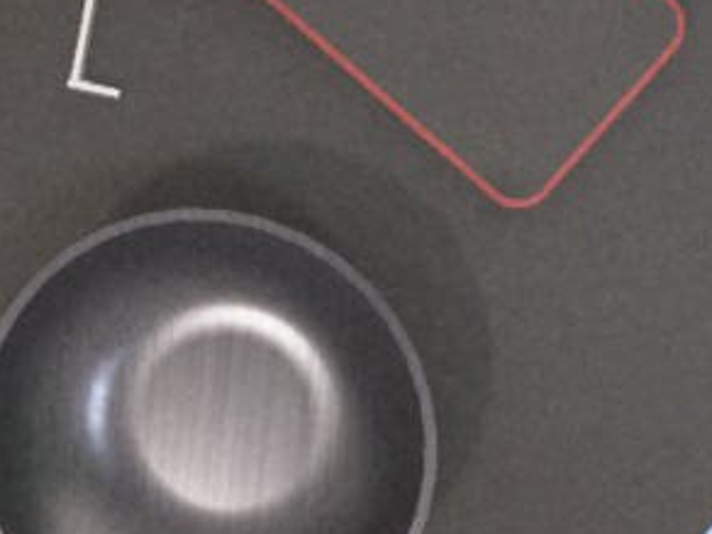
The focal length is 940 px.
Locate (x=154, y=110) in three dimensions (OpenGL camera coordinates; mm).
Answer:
(-60, 46, -281)

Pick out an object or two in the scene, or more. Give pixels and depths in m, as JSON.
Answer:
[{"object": "bowl", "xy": [203, 445], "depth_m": 0.281}, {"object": "hex key", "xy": [86, 32], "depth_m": 0.279}]

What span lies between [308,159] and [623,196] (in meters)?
0.09

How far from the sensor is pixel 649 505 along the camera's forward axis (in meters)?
0.27

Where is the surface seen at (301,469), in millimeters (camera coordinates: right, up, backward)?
(-16, -60, -279)

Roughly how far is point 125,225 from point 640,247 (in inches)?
5.66

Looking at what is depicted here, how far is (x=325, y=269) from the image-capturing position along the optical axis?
0.25m

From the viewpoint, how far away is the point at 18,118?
0.29 metres

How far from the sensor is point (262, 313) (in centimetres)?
27.6

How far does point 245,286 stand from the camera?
0.894ft

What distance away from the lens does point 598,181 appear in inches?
10.55

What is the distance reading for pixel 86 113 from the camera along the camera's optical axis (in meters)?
0.28

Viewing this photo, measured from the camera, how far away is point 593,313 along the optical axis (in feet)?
0.89
